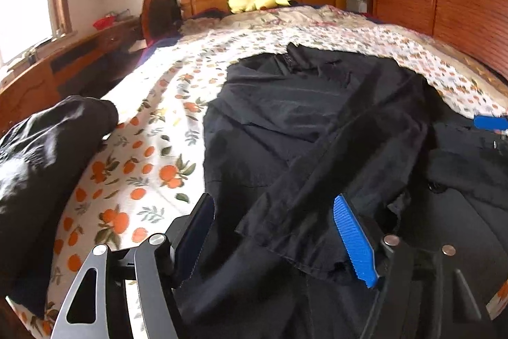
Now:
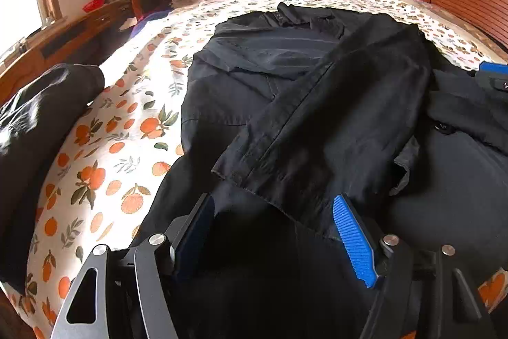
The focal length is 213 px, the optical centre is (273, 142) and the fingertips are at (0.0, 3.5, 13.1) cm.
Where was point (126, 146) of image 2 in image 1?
[147, 194]
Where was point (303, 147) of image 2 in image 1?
[314, 209]
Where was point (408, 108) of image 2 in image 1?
[405, 167]
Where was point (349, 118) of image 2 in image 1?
[353, 182]
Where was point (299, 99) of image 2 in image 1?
[310, 167]
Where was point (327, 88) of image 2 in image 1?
[335, 156]
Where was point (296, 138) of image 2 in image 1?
[308, 203]
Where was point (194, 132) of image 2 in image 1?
[218, 194]
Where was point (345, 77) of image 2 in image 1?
[351, 145]
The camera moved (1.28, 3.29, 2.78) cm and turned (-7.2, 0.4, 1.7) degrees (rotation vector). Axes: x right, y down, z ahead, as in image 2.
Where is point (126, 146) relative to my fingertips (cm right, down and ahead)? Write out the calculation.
Same point in image 1: (147, 194)
Lens distortion: too large to triangulate
Estimated depth ~ 19.2 cm
Right of the camera ~ -16.2 cm
Down from the camera ~ 0.5 cm
Offset = (right, down, depth) - fingertips = (-16.2, 0.5, 19.2) - (0.0, 3.5, 13.1) = (-16.2, -3.0, 6.1) cm
Would closing now pinch that exact spot? no
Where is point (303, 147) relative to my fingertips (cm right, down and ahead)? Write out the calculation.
Same point in image 1: (314, 209)
Lens distortion: too large to triangulate
Estimated depth ~ 14.4 cm
Right of the camera = (x - centre x) * depth / focal length = (303 - 273) * 14.4 / 213 = 2.0 cm
Down from the camera = (y - centre y) * depth / focal length = (147 - 142) * 14.4 / 213 = 0.3 cm
Offset = (right, down, depth) - fingertips = (2.0, 0.3, 14.4) - (0.0, 3.5, 13.1) = (2.0, -3.2, 1.3) cm
Would closing now pinch that exact spot? no
